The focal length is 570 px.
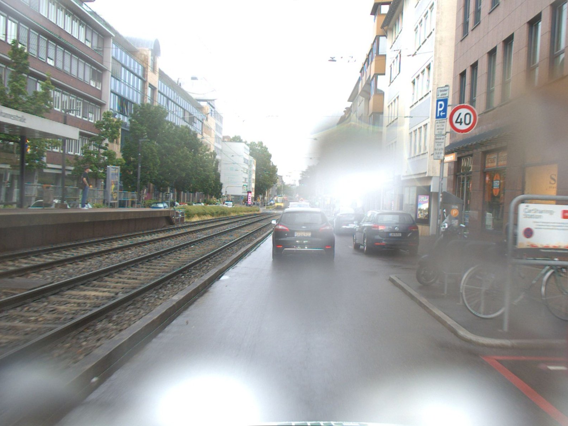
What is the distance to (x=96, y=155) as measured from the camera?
56.5 m

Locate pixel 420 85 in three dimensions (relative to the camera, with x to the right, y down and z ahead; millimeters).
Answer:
(7607, -6778, 31766)

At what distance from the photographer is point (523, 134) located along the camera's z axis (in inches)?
631

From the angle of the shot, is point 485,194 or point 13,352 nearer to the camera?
point 13,352

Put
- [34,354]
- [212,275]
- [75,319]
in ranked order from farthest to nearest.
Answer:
1. [212,275]
2. [75,319]
3. [34,354]

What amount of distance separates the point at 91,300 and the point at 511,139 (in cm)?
1338

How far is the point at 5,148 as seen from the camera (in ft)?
109

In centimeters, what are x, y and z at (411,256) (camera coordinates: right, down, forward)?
(414, 134, 1854)

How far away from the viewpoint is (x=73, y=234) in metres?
21.9

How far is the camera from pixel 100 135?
1890 inches

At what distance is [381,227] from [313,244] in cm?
414

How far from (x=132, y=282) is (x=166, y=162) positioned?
60.1m

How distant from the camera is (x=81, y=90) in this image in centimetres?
5202

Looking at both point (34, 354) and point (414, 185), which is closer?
point (34, 354)

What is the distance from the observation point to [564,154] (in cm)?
1379

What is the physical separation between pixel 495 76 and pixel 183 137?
173 ft

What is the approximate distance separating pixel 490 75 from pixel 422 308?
13852 mm

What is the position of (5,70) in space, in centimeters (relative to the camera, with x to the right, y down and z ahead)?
(-1668, -814, 3457)

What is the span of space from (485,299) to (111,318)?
5.20 metres

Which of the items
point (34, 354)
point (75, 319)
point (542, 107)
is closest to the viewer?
point (34, 354)

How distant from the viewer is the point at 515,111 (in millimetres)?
17080

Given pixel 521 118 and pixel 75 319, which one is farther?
pixel 521 118

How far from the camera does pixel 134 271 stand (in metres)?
13.3
